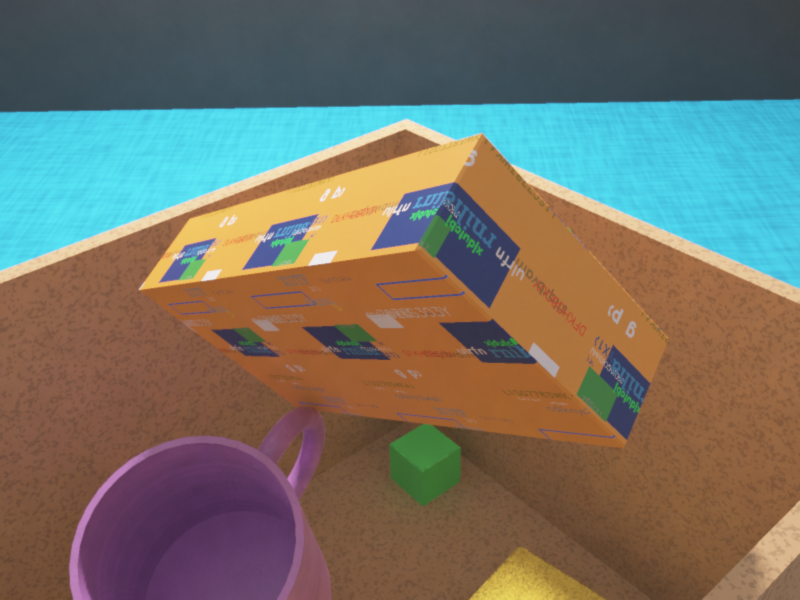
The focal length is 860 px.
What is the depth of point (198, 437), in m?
0.342
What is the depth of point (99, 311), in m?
0.396
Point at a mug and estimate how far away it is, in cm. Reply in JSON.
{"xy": [205, 522], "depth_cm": 40.6}
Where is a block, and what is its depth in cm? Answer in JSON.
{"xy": [425, 463], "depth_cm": 52.1}
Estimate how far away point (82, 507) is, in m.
0.438
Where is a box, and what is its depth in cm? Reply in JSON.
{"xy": [419, 300], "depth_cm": 22.5}
